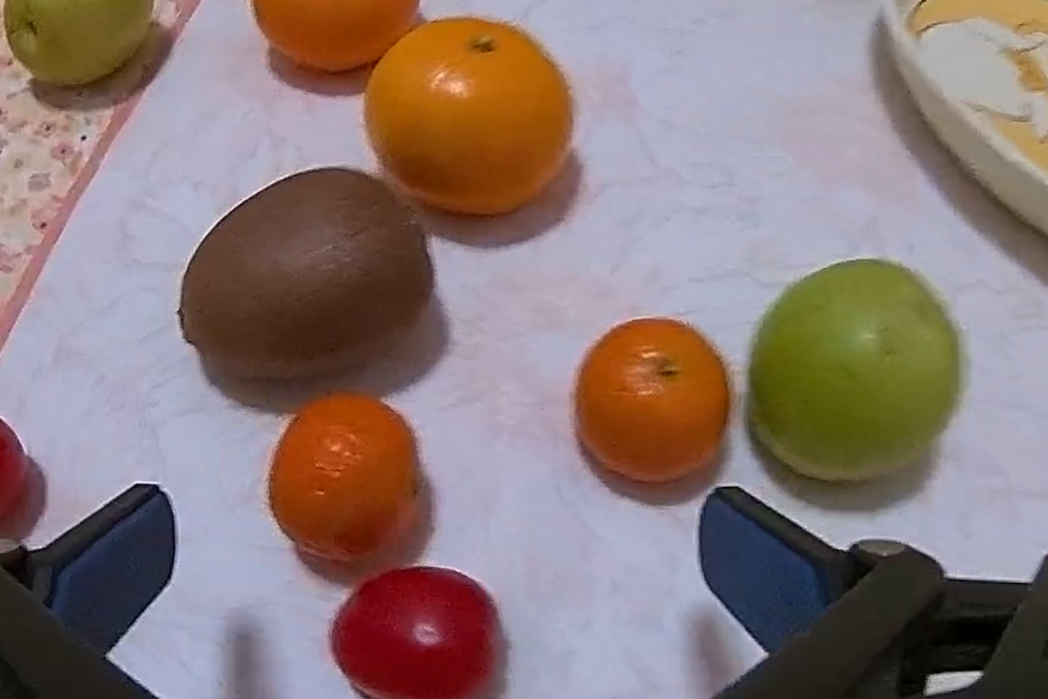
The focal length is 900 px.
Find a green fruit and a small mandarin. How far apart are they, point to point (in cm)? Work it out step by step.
Green fruit: at (854, 369), depth: about 17.7 cm
Small mandarin: at (344, 474), depth: about 17.8 cm
Gap in the image plane: about 11.0 cm
Depth gap = 17.8 - 17.7 = 0.1 cm
Straight-line distance = sqrt(gap in the image plane^2 + depth gap^2) = sqrt(11.0^2 + 0.1^2) = 11.0 cm
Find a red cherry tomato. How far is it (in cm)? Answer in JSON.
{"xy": [414, 639], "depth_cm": 16.1}
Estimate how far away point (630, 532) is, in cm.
19.7
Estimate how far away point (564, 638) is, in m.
0.183
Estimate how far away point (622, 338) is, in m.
0.198
